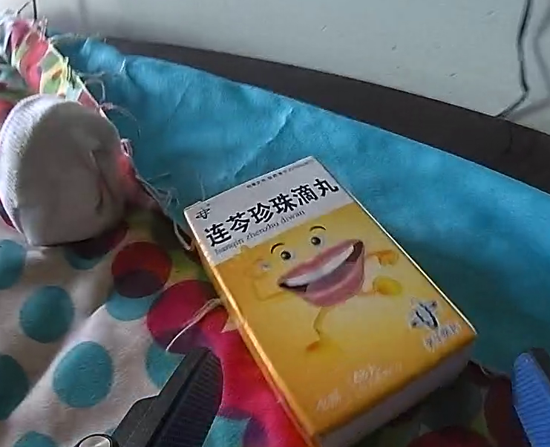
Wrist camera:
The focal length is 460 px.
What distance is the surface at x=518, y=144 from the camera at, in centimetres? Number only.
20.9
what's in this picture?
a yellow and white box with chinese writing and a cartoon mouth on it lies on a colorful polka-dot cloth, with a rounded whitish fabric item to its left and a blue cloth behind.
Depth to the rolled white sock seen at x=60, y=181, please. Give it in centimetres. Number only.
16.6
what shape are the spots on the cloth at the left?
they're round.
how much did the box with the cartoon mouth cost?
can't tell from the photo.
Distance between the yellow medicine box seen at x=332, y=308 and the rolled white sock seen at x=60, y=181 please
Give it in centimetres. Number only.
11.8
From this vantage point, how far off is the yellow medicine box seen at x=332, y=308, in centimetres? Number only.
11.8
